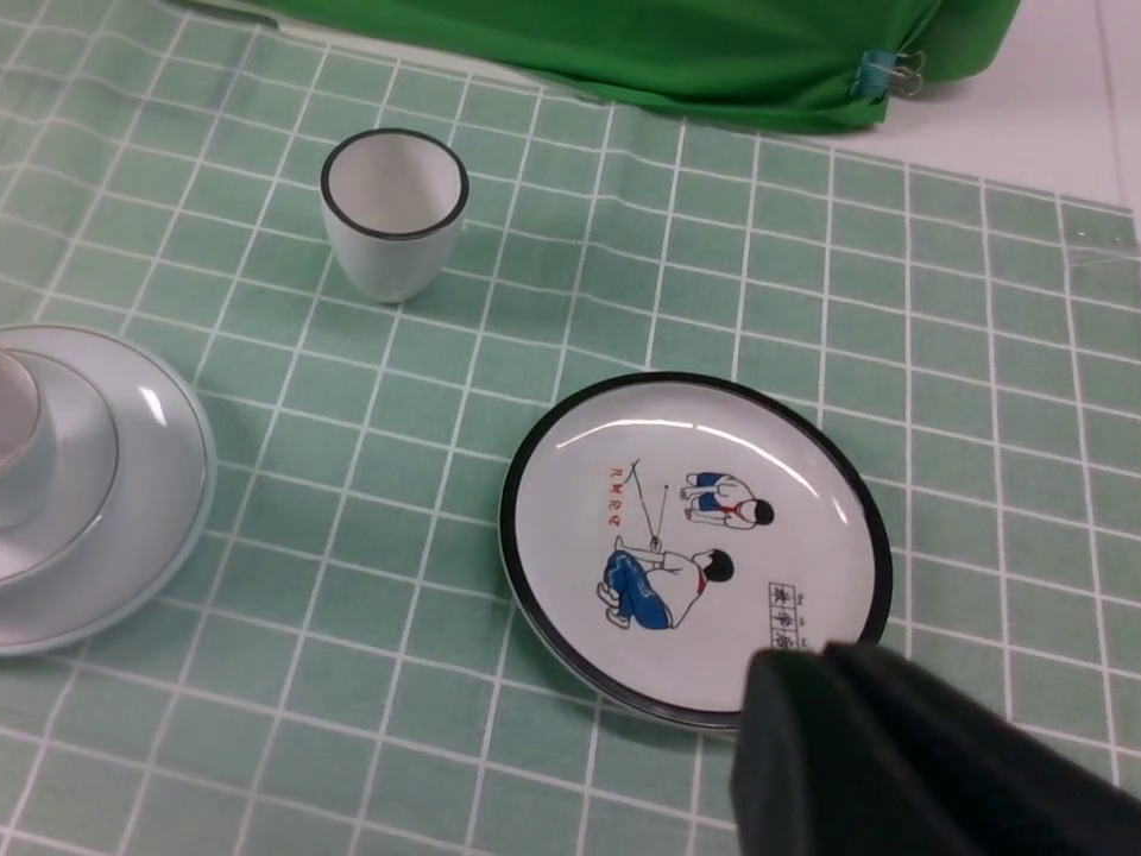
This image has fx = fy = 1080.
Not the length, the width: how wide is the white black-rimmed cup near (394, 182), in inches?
2.8 in
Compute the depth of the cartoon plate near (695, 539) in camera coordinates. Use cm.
54.8 cm
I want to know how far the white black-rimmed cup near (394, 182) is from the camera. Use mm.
587 mm
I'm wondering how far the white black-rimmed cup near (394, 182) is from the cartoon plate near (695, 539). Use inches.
9.8 in
